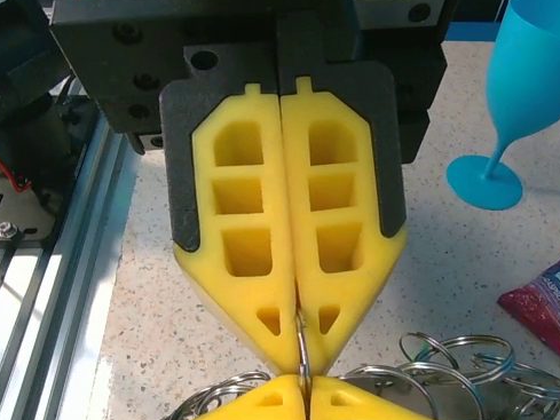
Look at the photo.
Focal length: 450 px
### Is pixel [394, 230] in excess of 70 millimeters from the lens?
a) Yes
b) No
a) Yes

### Which one is deeper in the image, pixel [79, 390] or pixel [40, 151]?
a) pixel [40, 151]
b) pixel [79, 390]
a) pixel [40, 151]

### 45 millimeters — is pixel [242, 333] closer than that to the camera?
a) No
b) Yes
a) No

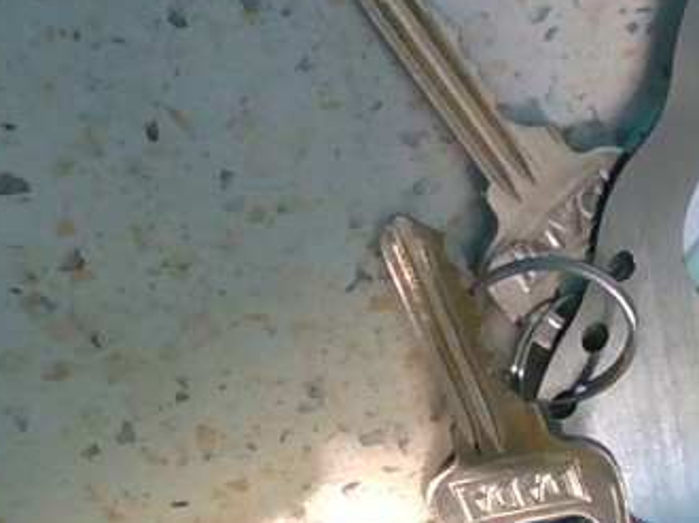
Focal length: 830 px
### Is pixel [68, 515] in excess of 38 millimeters from the lens?
a) Yes
b) No
a) Yes

### Which one is deeper in the image, pixel [604, 420] or pixel [155, 399]?
a) pixel [604, 420]
b) pixel [155, 399]
a) pixel [604, 420]

### 40 millimeters — is pixel [7, 244] closer than that to the camera?
a) No
b) Yes
a) No

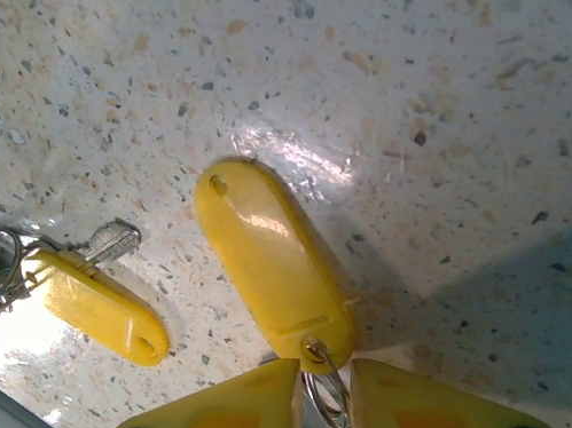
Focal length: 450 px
### Is pixel [437, 134] in excess of 35 millimeters from the lens?
a) No
b) Yes
b) Yes

### Which one is deeper in the image, pixel [282, 168] or pixel [5, 318]?
a) pixel [282, 168]
b) pixel [5, 318]
b) pixel [5, 318]

### 64 millimeters — is pixel [132, 251] closer than that to the camera?
a) No
b) Yes
a) No

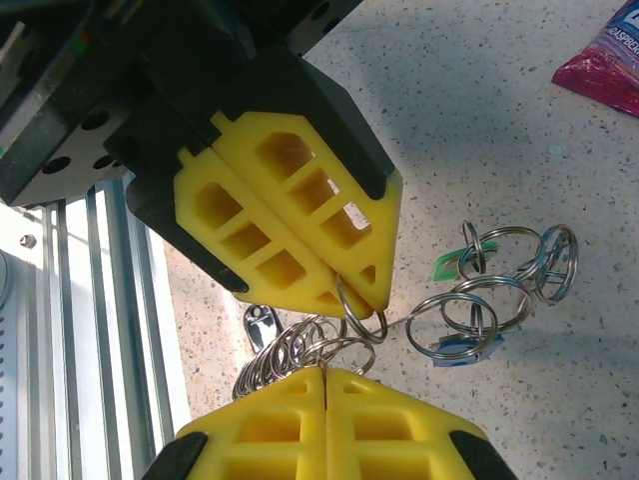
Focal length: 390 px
### Is pixel [101, 311] in excess of 700 millimeters from the lens?
a) Yes
b) No
b) No

### Which one is deeper in the image, pixel [390, 329] or pixel [80, 168]?
a) pixel [390, 329]
b) pixel [80, 168]
a) pixel [390, 329]

### 190 millimeters — is pixel [228, 220] closer than that to the camera?
a) Yes
b) No
a) Yes

